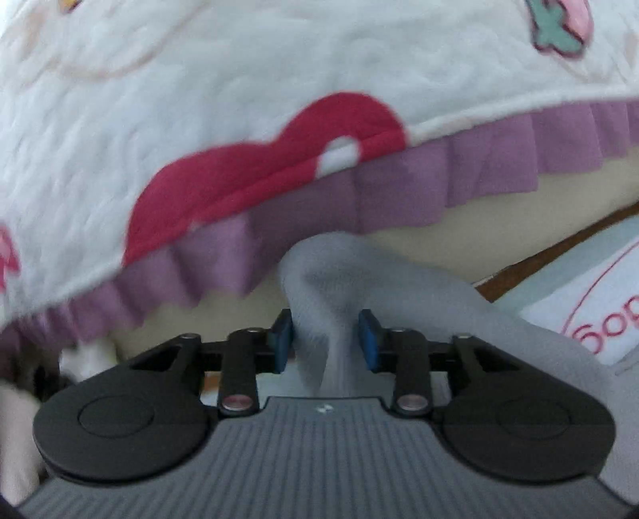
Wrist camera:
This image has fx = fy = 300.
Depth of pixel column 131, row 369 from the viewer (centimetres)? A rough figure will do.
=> The depth is 7 centimetres.
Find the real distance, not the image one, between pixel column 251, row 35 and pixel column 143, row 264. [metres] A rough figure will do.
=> About 0.14 metres, straight-line.
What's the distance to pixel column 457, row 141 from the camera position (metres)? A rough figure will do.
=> I'd say 0.13 metres.
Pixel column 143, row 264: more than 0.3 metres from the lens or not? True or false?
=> false
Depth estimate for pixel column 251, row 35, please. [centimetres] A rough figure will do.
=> Roughly 10 centimetres from the viewpoint.
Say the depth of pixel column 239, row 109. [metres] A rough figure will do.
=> Somewhere near 0.12 metres.
